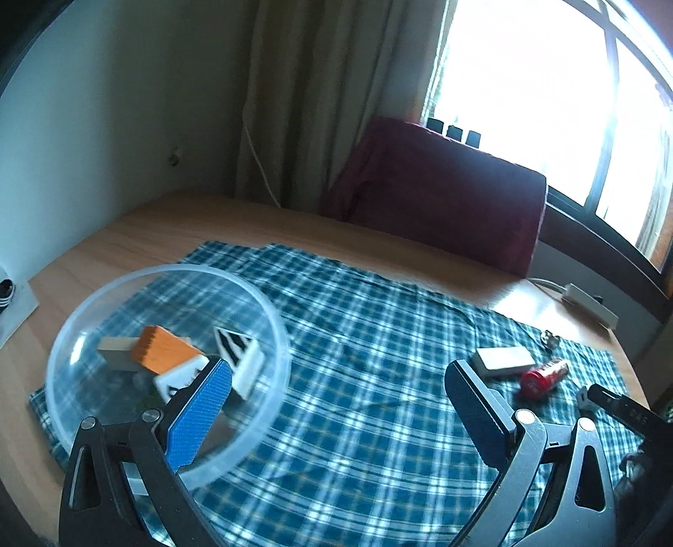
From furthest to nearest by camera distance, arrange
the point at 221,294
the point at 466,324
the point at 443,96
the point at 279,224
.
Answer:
the point at 443,96 > the point at 279,224 > the point at 466,324 > the point at 221,294

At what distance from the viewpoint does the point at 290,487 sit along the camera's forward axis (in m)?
0.128

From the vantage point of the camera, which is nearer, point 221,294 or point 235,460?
point 235,460

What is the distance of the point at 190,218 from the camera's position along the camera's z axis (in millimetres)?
421

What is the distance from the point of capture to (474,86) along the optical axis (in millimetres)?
1328

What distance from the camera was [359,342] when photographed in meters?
0.247

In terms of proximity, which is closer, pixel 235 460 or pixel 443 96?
pixel 235 460

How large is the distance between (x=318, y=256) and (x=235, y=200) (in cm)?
29.2

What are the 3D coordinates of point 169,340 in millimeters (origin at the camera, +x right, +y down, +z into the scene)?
(-109, 36, 140)

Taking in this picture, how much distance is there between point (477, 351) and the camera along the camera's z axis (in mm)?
241

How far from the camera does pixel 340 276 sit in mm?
337

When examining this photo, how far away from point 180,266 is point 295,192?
519 millimetres

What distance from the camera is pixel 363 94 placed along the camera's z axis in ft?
1.588

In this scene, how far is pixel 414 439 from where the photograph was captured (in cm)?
16.9

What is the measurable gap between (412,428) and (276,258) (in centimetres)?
26.8

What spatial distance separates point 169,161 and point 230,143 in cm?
21.2

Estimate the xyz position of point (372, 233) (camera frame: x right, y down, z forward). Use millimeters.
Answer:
(68, -99, 486)
